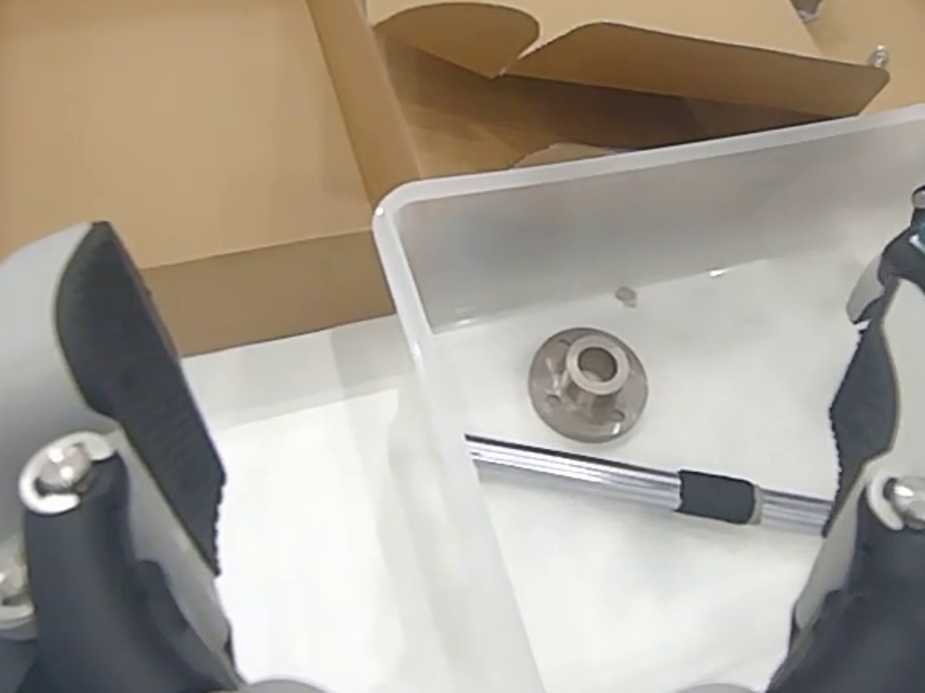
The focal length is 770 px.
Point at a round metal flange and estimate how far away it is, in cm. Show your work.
Position in the image: (584, 385)
Edges: (528, 385), (646, 385)
Apparent size = 646 - 528 = 118 px
True size: about 5.8 cm
Depth = focal length * true size / apparent size = 770 * 5.8 / 118 = 37.8 cm
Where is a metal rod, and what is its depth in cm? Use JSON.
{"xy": [584, 474], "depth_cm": 33.7}
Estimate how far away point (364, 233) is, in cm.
31.9
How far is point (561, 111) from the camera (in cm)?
39.4
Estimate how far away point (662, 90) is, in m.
0.366
